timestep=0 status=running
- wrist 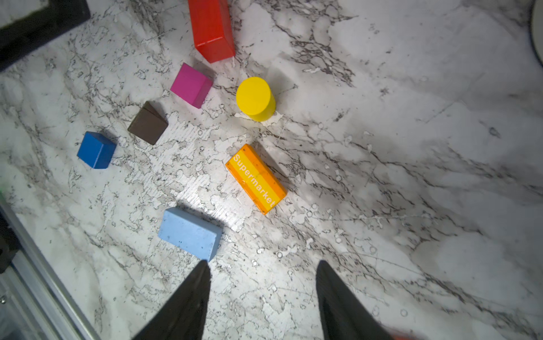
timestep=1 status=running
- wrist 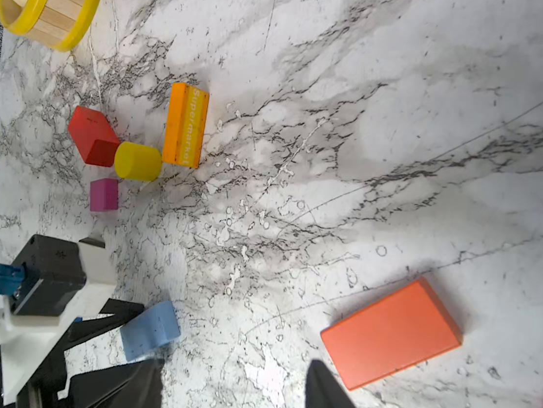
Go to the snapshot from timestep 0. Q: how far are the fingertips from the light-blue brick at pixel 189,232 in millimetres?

Roughly 118 millimeters.

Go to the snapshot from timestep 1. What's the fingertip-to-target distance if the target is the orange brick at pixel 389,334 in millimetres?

Roughly 101 millimeters.

